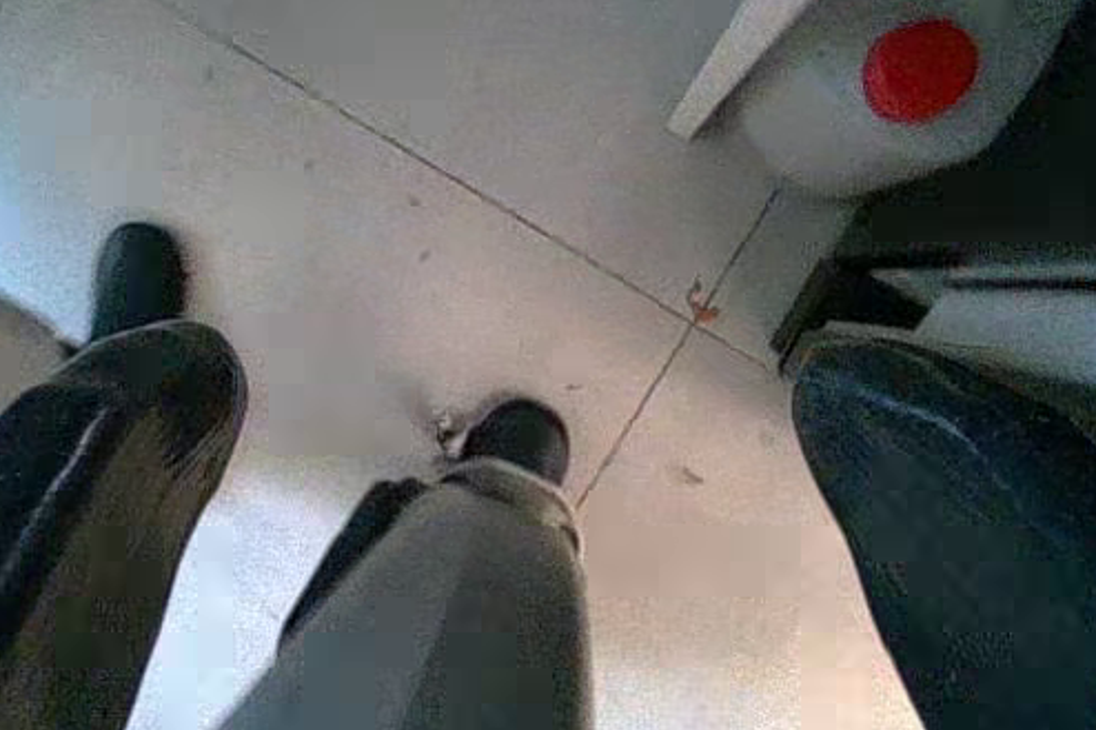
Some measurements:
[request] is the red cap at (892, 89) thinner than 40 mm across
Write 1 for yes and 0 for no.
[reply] 0
